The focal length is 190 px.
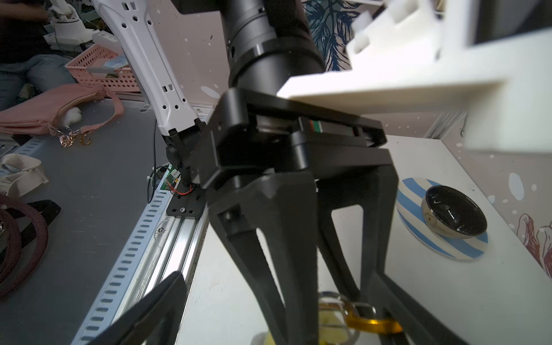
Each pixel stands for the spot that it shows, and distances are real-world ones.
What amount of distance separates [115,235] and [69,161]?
0.26m

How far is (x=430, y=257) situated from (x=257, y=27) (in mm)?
499

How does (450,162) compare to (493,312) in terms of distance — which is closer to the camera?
(493,312)

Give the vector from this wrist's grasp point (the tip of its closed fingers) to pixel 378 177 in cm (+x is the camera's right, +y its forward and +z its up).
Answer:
(5.0, 0.1, 4.7)

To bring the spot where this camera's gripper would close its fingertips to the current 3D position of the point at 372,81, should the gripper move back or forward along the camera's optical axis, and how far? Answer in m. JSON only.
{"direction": "back", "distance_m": 0.036}

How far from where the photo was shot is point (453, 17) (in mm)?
47

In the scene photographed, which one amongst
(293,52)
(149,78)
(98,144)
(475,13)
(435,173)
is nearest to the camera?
(475,13)

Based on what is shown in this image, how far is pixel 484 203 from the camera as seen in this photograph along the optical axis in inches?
19.89

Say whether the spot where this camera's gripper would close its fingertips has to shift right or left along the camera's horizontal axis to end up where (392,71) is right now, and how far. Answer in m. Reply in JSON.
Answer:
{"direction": "right", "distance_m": 0.033}

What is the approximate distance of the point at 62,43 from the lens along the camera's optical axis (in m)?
0.83

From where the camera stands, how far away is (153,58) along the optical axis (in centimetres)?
28.9

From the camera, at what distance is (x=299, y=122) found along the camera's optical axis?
77mm

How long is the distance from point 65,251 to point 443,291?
69.1 cm

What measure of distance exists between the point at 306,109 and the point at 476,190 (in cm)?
70.5

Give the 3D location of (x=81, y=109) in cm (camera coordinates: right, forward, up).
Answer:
(-59.7, 59.1, 17.4)

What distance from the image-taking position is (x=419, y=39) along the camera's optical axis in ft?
0.19

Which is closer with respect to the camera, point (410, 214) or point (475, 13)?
point (475, 13)

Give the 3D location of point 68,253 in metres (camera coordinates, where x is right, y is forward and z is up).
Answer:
(-0.369, 0.343, -0.137)

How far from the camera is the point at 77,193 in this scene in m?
0.42

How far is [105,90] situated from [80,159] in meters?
0.29

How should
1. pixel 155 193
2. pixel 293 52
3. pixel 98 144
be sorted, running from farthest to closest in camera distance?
pixel 98 144 > pixel 155 193 > pixel 293 52

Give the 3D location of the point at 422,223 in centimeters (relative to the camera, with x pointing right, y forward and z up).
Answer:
(33.2, 44.1, -11.2)

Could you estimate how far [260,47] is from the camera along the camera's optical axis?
0.10 metres

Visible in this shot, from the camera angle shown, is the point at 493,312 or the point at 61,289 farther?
the point at 493,312

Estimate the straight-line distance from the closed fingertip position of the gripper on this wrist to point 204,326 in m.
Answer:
0.29

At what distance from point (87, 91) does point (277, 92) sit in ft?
2.66

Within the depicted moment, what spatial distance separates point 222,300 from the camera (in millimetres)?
320
